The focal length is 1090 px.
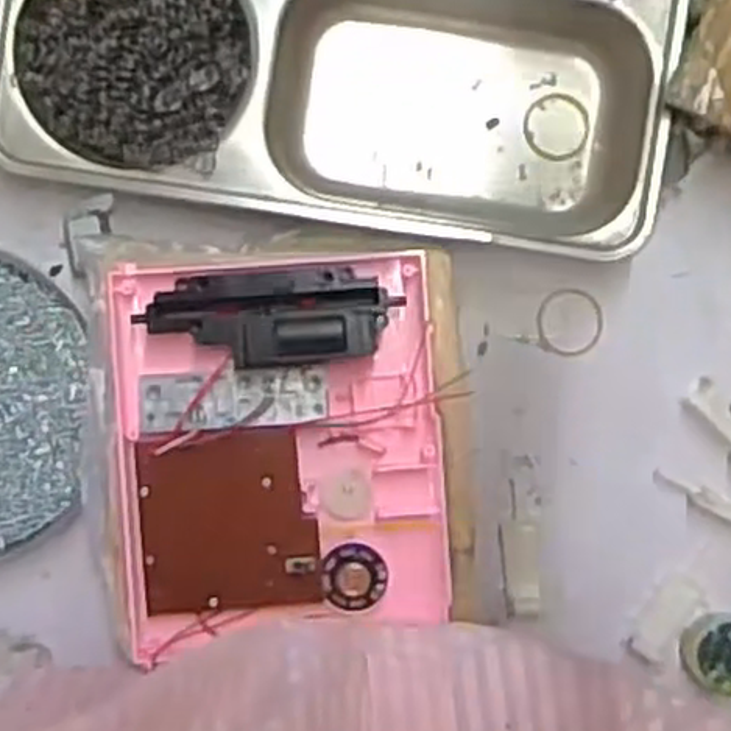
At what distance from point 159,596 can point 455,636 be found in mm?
157

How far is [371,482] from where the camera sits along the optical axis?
1.521 ft

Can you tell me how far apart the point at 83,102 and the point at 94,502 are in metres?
0.168

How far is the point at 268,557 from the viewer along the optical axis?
45.5 centimetres

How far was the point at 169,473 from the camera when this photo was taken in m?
0.450

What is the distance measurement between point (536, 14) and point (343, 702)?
0.299 meters

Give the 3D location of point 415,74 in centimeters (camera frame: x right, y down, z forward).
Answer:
(2.2, -13.0, 48.3)

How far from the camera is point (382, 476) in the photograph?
464mm

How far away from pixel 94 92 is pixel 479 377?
0.680 ft

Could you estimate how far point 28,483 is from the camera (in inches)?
18.64

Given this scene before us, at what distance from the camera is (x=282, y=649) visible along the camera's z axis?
34.2 centimetres

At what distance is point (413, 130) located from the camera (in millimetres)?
485

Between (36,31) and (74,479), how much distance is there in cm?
19.0

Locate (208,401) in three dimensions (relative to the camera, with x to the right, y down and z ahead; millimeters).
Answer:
(-65, 15, 446)

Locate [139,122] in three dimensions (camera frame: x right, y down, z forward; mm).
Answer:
(-94, -101, 450)

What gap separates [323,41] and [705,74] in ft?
0.527

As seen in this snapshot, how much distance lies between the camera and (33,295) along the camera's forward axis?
0.468 meters

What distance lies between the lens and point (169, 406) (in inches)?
17.63
